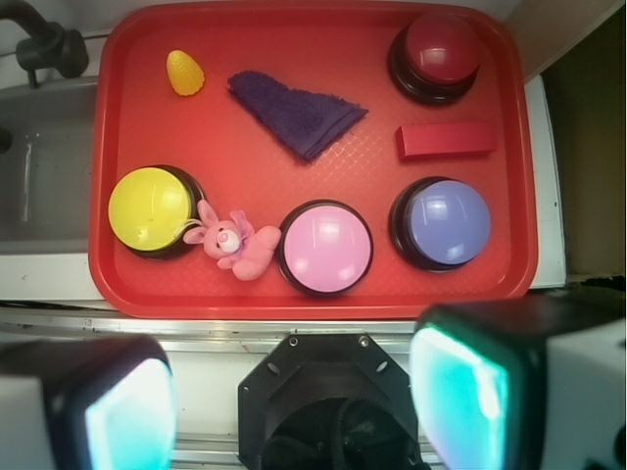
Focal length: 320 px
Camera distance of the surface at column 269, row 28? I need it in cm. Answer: It's roughly 31.4cm from the lens.
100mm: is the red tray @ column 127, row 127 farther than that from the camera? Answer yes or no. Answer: yes
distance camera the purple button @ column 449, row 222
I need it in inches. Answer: 10.7in, roughly.
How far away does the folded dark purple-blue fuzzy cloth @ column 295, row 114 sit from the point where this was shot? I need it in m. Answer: Roughly 0.294m from the viewpoint.
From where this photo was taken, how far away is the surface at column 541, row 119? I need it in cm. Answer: It's about 31.0cm away.
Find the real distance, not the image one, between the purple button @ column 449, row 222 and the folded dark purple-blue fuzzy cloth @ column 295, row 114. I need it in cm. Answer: approx 16.7cm
